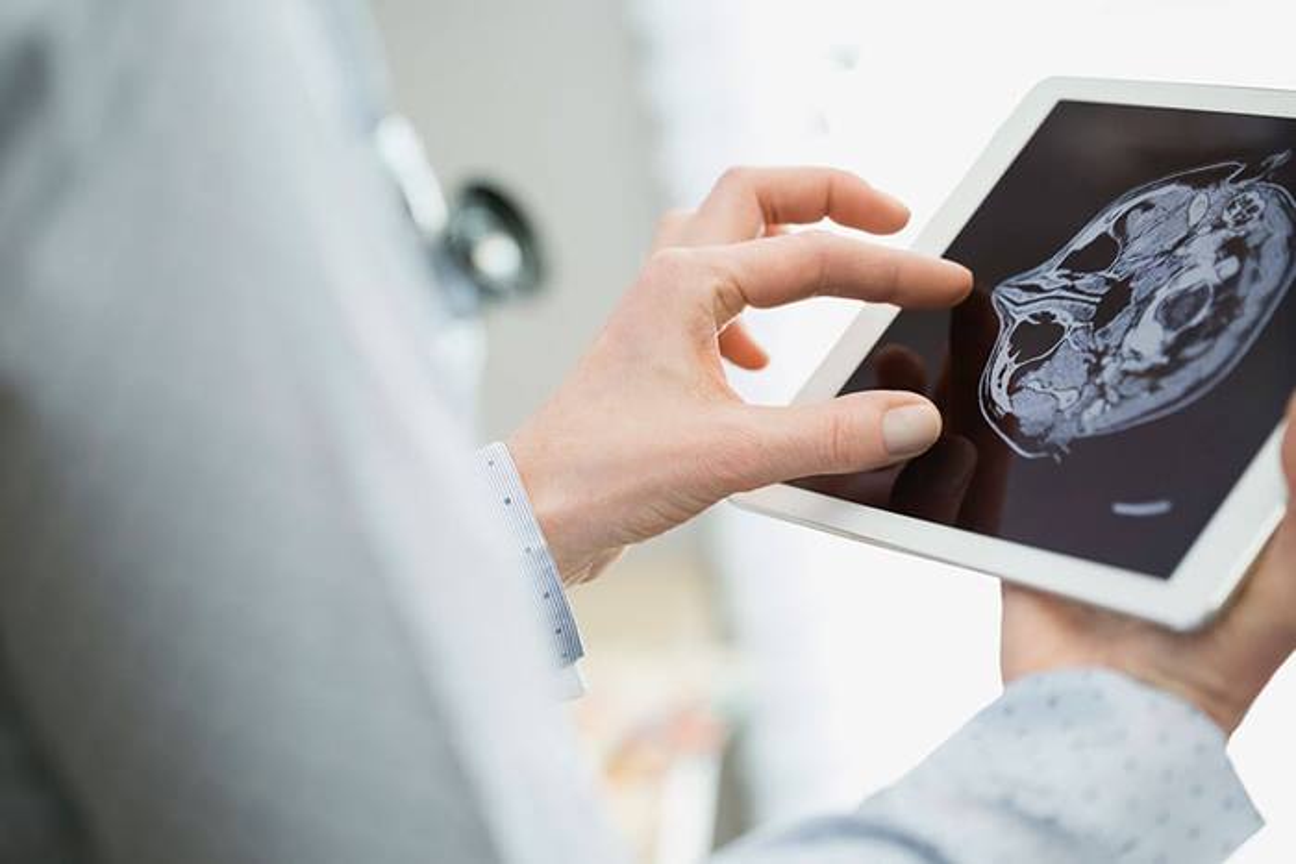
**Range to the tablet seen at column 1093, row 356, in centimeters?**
66 cm.

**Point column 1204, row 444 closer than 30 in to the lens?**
Yes.

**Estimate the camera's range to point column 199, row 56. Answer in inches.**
17 in.

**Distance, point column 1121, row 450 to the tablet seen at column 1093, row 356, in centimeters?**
4 cm.

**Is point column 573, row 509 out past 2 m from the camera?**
No.

